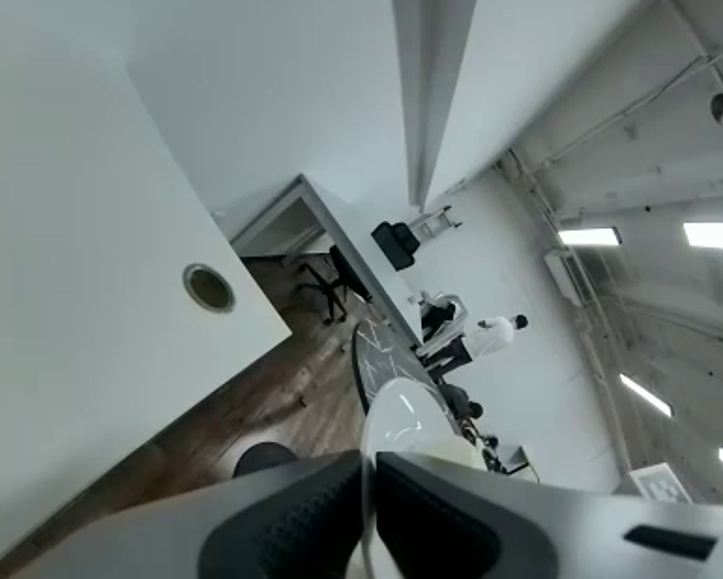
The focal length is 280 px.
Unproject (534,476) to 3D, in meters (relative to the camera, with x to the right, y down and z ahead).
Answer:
(3.607, 3.818, 4.532)

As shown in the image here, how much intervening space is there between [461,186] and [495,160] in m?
0.68

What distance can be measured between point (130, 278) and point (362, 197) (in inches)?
88.00

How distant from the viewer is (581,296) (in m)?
3.88

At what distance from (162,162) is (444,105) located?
1.27m

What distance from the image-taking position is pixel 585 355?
435.6 centimetres

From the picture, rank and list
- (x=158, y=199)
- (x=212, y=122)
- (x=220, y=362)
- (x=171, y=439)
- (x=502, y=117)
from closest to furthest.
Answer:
1. (x=220, y=362)
2. (x=158, y=199)
3. (x=212, y=122)
4. (x=171, y=439)
5. (x=502, y=117)

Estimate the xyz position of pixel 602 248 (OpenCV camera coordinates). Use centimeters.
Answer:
(338.2, -65.1, 327.0)

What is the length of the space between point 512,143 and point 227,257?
13.829 feet

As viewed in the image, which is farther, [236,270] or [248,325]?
[236,270]

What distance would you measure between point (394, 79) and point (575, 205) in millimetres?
3656

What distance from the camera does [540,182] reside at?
12.475 ft

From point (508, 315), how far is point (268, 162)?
4.74 m

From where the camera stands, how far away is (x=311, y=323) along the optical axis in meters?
2.15

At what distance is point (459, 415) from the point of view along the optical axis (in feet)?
8.91

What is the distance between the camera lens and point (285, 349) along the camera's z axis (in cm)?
164.1

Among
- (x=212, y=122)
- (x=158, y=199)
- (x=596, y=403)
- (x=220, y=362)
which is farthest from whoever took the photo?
(x=596, y=403)

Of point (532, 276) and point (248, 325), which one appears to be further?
point (532, 276)

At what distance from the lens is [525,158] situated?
354.5 centimetres

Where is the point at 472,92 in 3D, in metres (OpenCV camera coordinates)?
(0.500, -0.909, 1.117)

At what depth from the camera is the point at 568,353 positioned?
14.501 ft

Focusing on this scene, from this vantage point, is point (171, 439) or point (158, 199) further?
point (171, 439)

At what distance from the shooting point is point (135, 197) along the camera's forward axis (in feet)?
0.87
